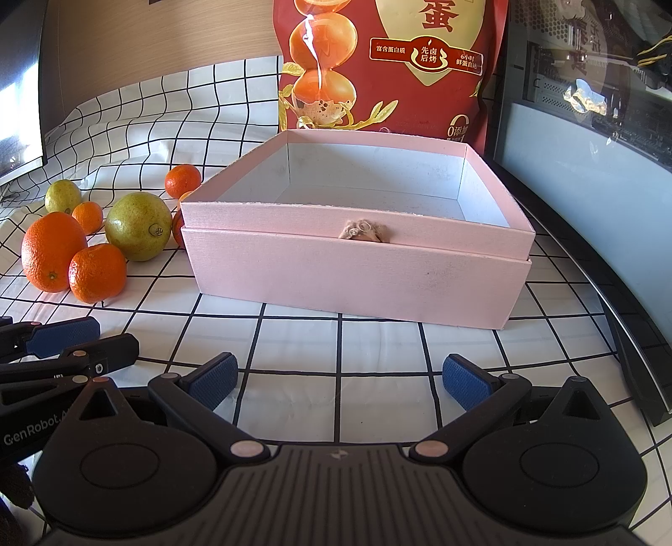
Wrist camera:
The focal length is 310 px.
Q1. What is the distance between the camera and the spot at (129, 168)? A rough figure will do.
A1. Approximately 35 centimeters

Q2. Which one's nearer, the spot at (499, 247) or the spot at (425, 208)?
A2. The spot at (499, 247)

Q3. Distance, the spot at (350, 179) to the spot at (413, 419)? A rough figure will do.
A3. Approximately 27 centimeters

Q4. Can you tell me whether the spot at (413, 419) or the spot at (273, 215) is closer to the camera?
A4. The spot at (413, 419)

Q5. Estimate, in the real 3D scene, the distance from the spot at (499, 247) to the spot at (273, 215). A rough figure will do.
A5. Approximately 12 centimeters

